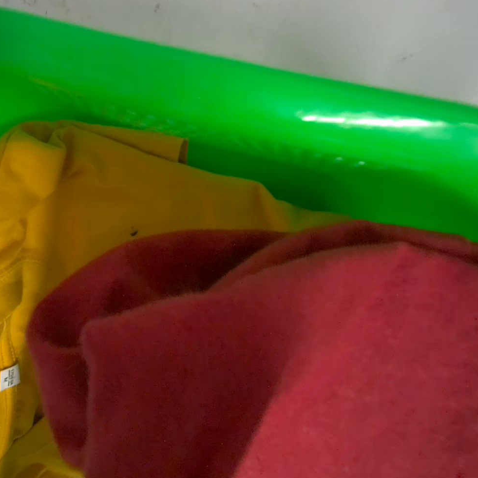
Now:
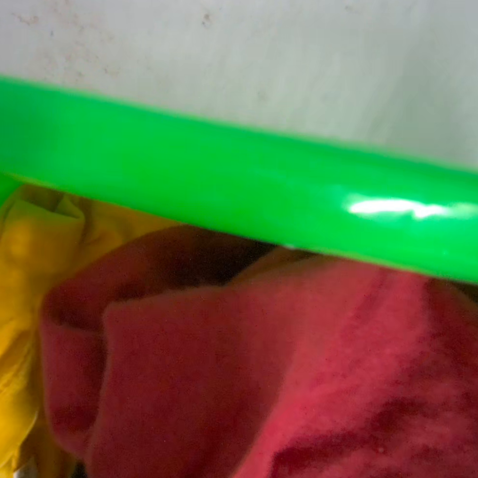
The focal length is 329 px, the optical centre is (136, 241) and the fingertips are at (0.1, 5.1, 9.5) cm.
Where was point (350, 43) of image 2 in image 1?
[258, 30]
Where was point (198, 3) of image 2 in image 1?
out of view
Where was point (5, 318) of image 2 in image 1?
[2, 217]
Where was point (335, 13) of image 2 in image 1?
[246, 8]
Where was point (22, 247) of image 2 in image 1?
[18, 165]
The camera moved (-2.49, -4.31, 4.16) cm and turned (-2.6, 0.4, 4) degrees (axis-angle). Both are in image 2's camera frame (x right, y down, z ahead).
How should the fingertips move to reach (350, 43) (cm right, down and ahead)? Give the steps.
Match in image 1: (258, 30)
Lens distortion: small
Without the rotation = (258, 30) rotated by (2.6, -0.4, -4) degrees = (243, 1)
Shift in x = 243 - 350 = -107 px
Pixels from centre = 243 - 136 = 107 px
Depth = (focal length * move right - pixels from centre * move ahead) / shift = (329 * (-2.49) - 107 * 4.16) / (-107) = (-819.21 - 445.12) / (-107) = -1264.33 / (-107) = 11.8 cm
Right of the camera ≈ 7.7 cm
Down from the camera ≈ -6.6 cm
Offset = (right, down, depth) - fingertips = (7.7, -6.6, 11.8) - (0.1, 5.1, 9.5) = (7.6, -11.7, 2.3) cm
Is that point where the fingertips would close? no
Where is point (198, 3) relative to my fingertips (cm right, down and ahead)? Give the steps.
Match in image 1: out of view, so can't triangulate
Depth ≈ 12.3 cm
Right of the camera ≈ 2.3 cm
Down from the camera ≈ -8.3 cm
Offset = (right, down, depth) - fingertips = (2.3, -8.3, 12.3) - (0.1, 5.1, 9.5) = (2.2, -13.4, 2.8) cm
Is that point where the fingertips would close? no
